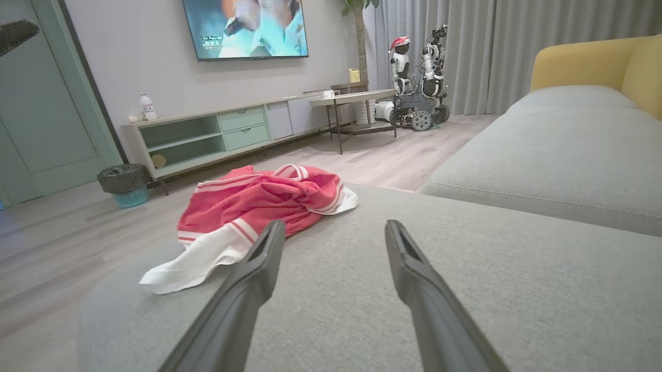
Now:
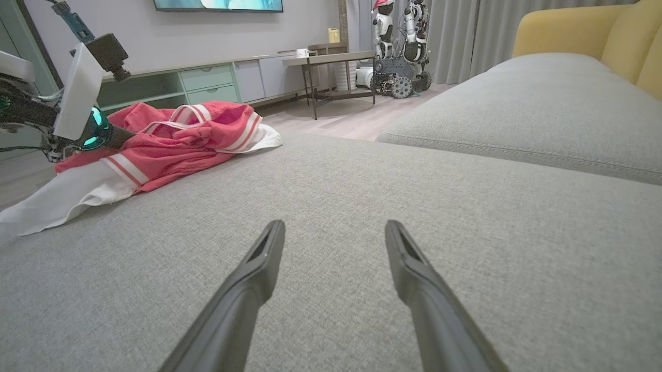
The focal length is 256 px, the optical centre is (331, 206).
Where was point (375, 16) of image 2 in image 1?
[392, 56]
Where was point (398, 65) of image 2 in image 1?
[417, 100]
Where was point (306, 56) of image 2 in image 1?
[332, 97]
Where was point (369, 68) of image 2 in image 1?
[388, 103]
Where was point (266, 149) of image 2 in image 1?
[349, 210]
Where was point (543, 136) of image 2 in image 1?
[591, 190]
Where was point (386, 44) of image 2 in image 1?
[403, 80]
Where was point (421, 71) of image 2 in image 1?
[439, 104]
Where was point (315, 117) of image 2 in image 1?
[341, 151]
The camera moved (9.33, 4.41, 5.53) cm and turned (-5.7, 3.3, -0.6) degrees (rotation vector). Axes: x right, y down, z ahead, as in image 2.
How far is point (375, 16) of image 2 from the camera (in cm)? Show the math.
Match in image 1: (392, 56)
Lens distortion: small
Without the rotation = (392, 56) rotated by (5.7, -3.3, 0.6) degrees = (382, 22)
Disparity in x = 382 - 375 = 7 px, too small to triangulate
Estimated depth: about 307.3 cm
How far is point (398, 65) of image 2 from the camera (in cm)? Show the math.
Match in image 1: (417, 100)
Lens distortion: small
Without the rotation = (417, 100) rotated by (5.7, -3.3, 0.6) degrees = (406, 72)
Disparity in x = 406 - 398 = 8 px, too small to triangulate
Estimated depth: about 263.6 cm
